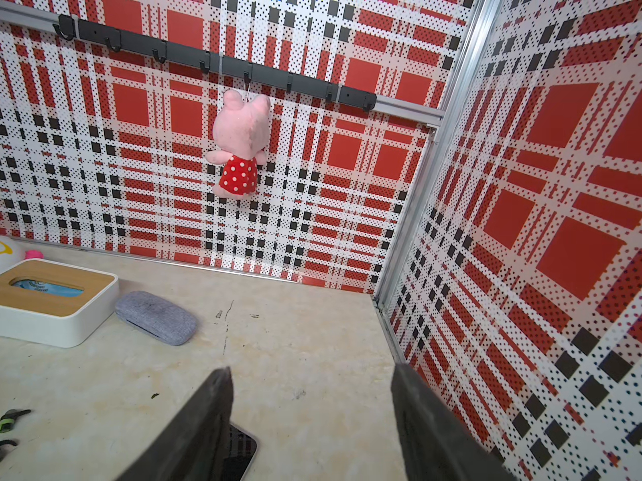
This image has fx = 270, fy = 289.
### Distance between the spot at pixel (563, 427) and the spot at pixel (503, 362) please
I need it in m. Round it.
The actual distance between the spot at pixel (563, 427) and the spot at pixel (503, 362) is close to 0.09 metres.

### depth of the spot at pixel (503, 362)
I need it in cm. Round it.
The spot at pixel (503, 362) is at a depth of 40 centimetres.

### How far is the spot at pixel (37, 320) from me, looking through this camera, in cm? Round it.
The distance from the camera to the spot at pixel (37, 320) is 40 centimetres.

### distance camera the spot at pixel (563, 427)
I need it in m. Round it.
The camera is separated from the spot at pixel (563, 427) by 0.32 metres.

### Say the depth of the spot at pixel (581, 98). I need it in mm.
Seen from the camera, the spot at pixel (581, 98) lies at a depth of 349 millimetres.

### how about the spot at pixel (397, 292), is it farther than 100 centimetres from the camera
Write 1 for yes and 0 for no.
0

